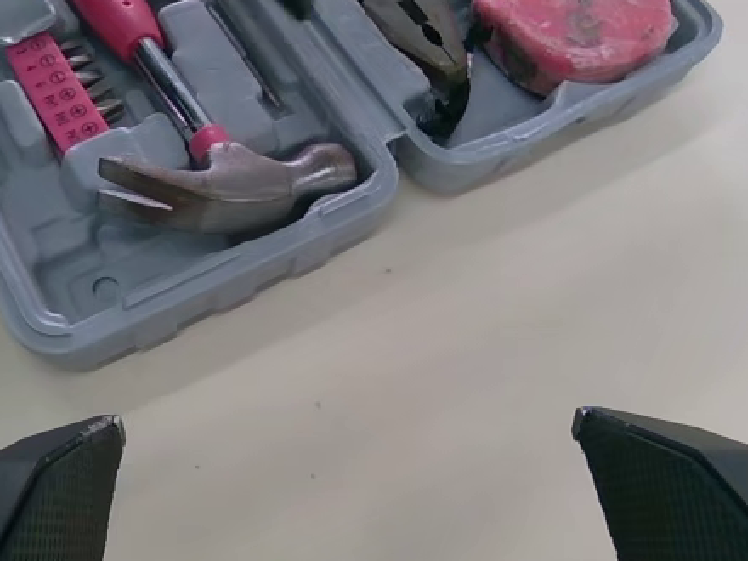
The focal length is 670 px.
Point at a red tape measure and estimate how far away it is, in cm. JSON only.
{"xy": [573, 2], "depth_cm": 22.2}
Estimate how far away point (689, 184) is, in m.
0.226
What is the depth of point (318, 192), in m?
0.200
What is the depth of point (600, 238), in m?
0.216
